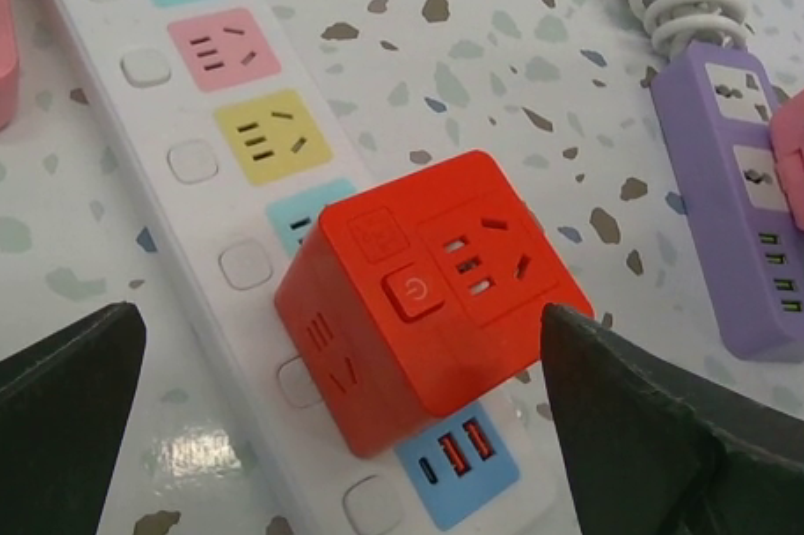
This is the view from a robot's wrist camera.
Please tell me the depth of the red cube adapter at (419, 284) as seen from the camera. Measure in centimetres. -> 16.9
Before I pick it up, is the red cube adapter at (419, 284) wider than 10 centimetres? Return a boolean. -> False
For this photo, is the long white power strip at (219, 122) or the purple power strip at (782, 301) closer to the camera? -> long white power strip
